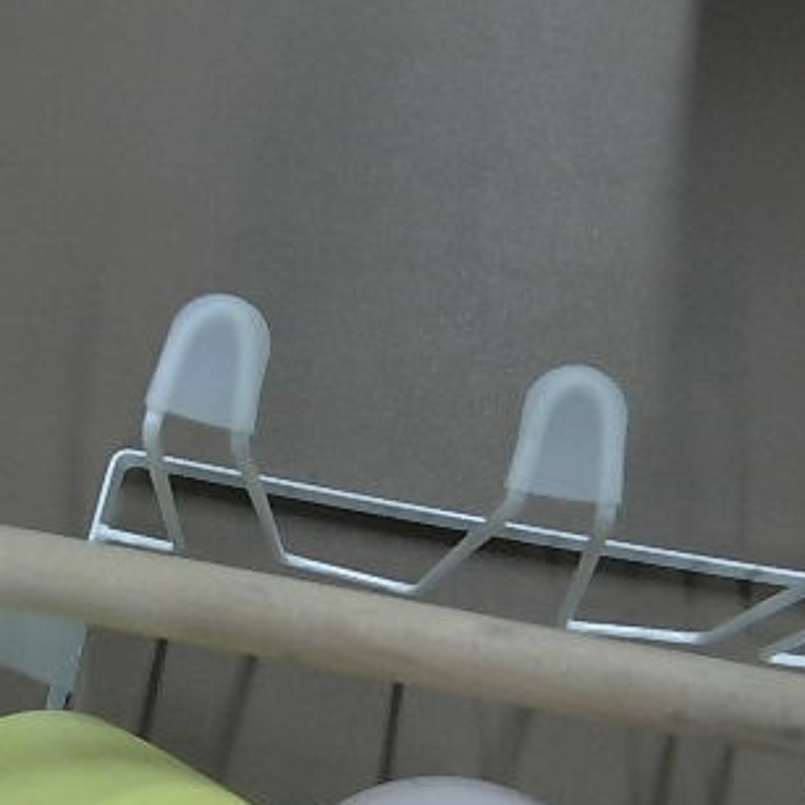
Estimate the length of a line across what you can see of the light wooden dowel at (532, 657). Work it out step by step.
Actual size ≈ 1.3 cm
Edge pixels: (524, 704), (538, 627)
Apparent size = √((538 - 524)² + (704 - 627)²) = 78 px
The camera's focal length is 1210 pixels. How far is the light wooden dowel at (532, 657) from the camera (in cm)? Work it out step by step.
Depth = focal length × actual size / apparent size = 1210 × 1.3 / 78 = 20.2 cm
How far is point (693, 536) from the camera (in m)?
0.377
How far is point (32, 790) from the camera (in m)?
0.215
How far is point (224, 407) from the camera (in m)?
0.220
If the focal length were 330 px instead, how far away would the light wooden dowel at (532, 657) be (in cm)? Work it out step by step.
Depth = focal length × actual size / apparent size = 330 × 1.3 / 78 = 5.5 cm
